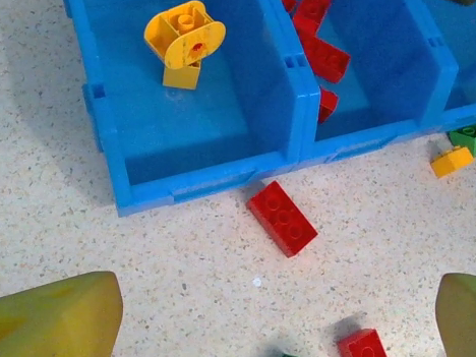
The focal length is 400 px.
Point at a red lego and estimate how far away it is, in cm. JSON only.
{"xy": [273, 207], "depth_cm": 36.1}
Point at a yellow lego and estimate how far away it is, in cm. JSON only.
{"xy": [182, 35], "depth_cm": 33.4}
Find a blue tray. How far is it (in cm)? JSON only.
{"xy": [439, 65], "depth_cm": 36.3}
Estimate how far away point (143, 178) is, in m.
0.354
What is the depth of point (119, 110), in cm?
37.0
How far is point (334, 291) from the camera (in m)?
0.369
